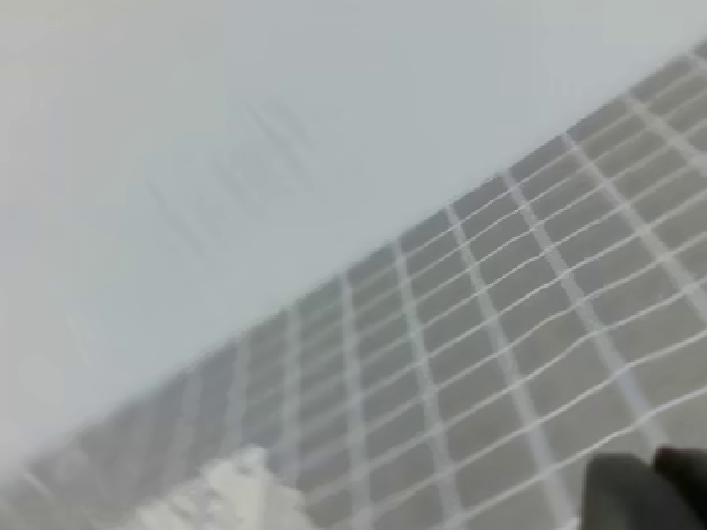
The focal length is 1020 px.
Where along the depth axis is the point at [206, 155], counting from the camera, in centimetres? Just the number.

77.1

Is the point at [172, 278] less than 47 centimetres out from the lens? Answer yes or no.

No

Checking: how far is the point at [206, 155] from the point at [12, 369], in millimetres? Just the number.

255

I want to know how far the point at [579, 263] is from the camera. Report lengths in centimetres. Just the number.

58.6

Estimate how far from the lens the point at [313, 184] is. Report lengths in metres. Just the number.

0.784

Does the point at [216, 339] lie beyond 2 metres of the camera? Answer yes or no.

No

